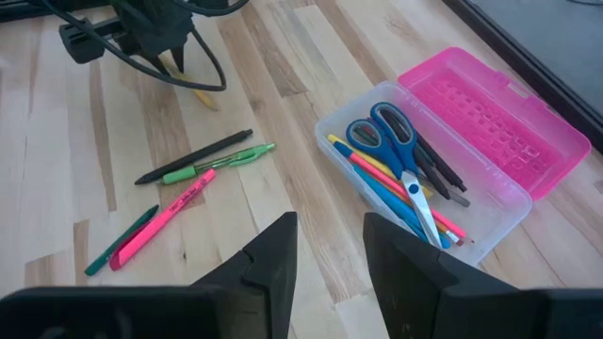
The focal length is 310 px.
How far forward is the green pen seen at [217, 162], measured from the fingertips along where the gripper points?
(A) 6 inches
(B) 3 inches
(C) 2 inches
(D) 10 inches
D

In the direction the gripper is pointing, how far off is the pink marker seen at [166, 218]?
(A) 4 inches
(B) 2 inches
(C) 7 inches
C

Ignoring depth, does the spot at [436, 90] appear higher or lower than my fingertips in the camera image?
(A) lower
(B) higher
B

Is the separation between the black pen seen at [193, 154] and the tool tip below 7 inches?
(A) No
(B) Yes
A

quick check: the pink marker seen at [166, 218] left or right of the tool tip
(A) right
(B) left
B

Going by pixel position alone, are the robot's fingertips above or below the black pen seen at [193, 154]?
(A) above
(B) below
B

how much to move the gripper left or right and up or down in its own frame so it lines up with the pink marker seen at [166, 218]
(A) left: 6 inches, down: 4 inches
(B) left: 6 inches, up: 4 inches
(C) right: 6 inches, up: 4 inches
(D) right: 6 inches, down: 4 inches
A

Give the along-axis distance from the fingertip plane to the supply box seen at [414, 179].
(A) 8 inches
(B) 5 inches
A

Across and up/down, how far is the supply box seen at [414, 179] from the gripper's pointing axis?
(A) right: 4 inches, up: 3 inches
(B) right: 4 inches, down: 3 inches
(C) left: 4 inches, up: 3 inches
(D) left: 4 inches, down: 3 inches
B

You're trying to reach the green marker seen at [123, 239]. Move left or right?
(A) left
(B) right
A

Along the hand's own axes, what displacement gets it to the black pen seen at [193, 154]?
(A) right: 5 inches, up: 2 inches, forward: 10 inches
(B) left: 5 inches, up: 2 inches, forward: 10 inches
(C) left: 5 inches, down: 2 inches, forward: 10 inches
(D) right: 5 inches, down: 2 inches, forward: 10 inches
C

